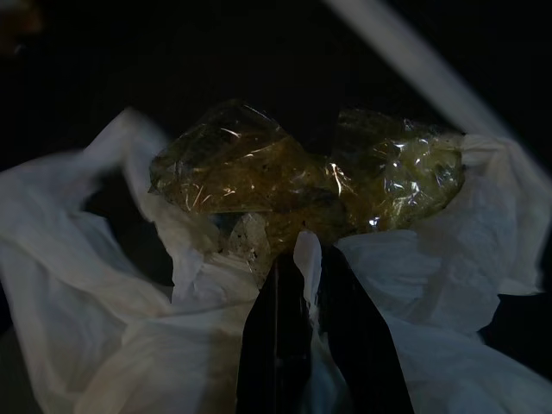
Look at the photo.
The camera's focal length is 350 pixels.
Q: Distance of the point at (x=275, y=337) from the lens?
A: 7.4 cm.
Q: Find the distance between the point at (x=436, y=107) and the camera.
A: 60.9 cm.
Q: Would you say the point at (x=477, y=192) or the point at (x=146, y=359) is farther from the camera?
A: The point at (x=477, y=192).
Q: what is distance of the point at (x=403, y=307) to the camera
A: 11.6 cm.
Q: The point at (x=474, y=279) is less than 6 cm from camera, true?
A: No.
